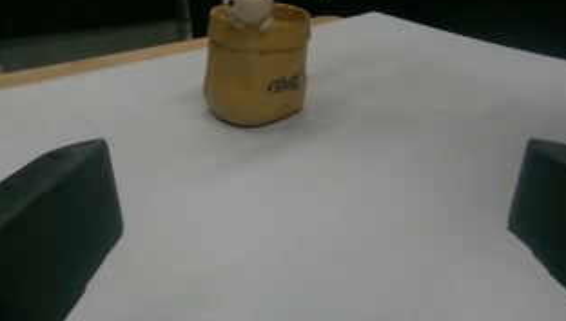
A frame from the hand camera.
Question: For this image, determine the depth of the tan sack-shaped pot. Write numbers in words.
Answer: Two hundred eighty-one millimetres

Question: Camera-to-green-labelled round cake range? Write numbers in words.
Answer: No green-labelled round cake visible

